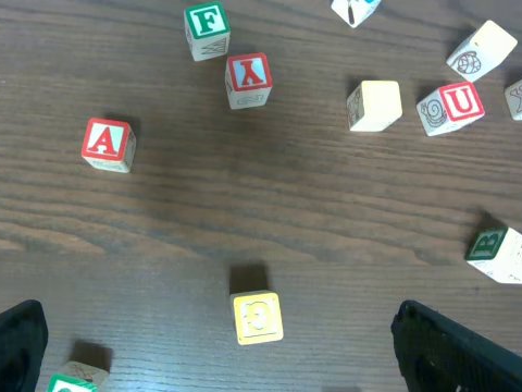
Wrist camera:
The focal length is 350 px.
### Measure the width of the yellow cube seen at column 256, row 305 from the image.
1.2 in

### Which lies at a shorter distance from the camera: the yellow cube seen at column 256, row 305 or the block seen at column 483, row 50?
the yellow cube

